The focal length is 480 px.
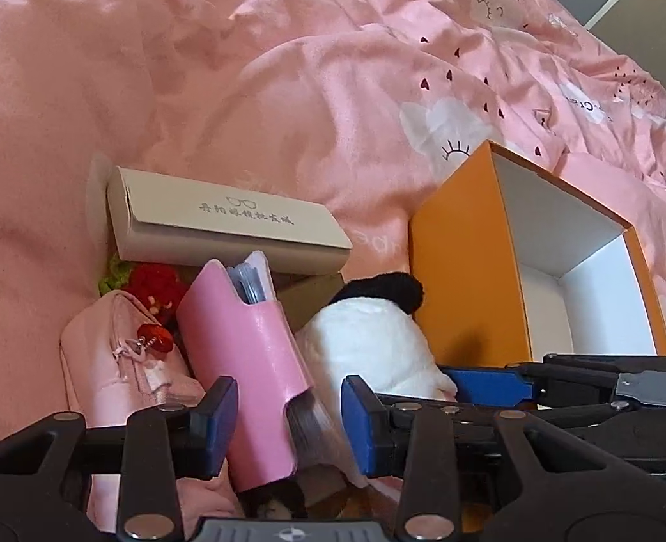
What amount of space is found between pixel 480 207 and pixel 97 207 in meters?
0.256

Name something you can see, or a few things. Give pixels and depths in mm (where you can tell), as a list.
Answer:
- open orange box (532, 282): 482 mm
- pink zip pouch (117, 359): 169 mm
- beige glasses box (219, 224)
- pink leather case (248, 359): 208 mm

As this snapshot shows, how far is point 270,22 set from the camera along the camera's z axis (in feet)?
1.414

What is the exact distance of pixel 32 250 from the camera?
174 millimetres

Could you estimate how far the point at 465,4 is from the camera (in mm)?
753

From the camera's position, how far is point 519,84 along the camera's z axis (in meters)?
0.670

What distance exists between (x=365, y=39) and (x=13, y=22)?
36.3cm

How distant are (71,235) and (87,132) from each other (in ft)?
0.194

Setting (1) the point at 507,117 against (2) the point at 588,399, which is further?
(1) the point at 507,117

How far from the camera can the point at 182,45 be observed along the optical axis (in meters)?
0.349

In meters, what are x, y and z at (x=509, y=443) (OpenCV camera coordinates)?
(0.034, 0.033, 0.083)

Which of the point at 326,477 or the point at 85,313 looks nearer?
the point at 85,313

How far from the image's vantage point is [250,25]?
16.27 inches

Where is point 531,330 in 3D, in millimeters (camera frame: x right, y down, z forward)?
(199, 58, 448)

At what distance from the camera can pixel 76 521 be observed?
0.054 meters

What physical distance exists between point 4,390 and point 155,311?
110 millimetres

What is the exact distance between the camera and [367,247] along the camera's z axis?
1.240ft

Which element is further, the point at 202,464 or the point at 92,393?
the point at 92,393
